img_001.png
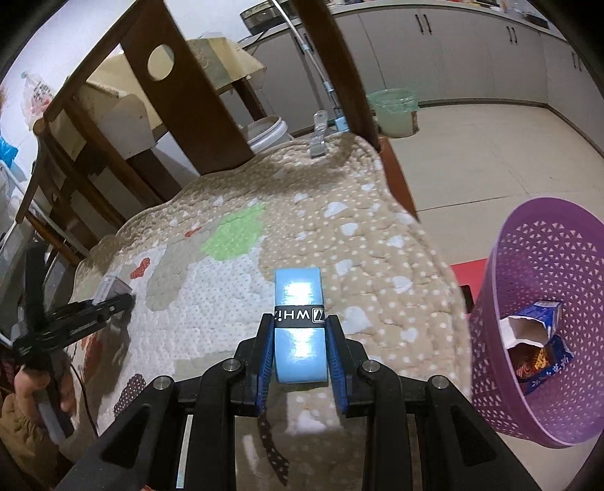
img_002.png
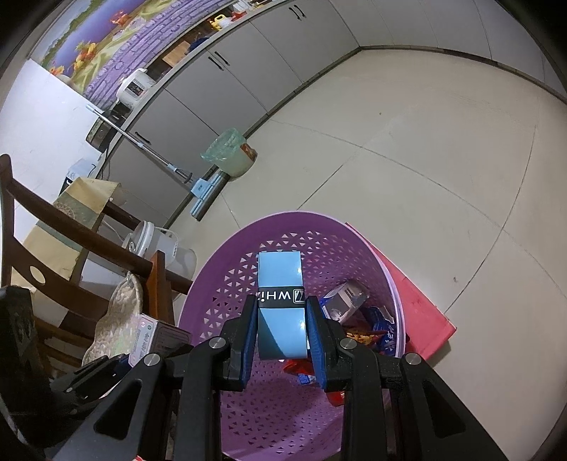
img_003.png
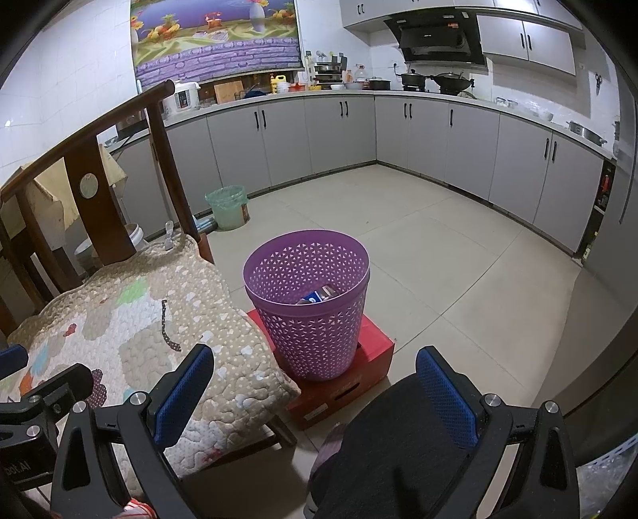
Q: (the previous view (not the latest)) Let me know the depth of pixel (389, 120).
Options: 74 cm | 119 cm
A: 74 cm
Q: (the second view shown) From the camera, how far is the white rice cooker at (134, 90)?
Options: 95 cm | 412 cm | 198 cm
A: 95 cm
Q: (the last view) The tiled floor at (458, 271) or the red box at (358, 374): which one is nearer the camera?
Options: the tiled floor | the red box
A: the red box
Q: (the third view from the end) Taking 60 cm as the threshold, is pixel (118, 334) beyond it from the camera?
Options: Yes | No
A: No
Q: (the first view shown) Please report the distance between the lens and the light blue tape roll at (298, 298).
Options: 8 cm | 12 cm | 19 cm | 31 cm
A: 12 cm
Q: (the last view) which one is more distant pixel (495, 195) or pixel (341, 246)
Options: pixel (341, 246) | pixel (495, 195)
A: pixel (495, 195)
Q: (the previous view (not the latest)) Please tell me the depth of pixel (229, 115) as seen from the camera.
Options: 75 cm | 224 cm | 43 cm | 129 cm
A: 129 cm
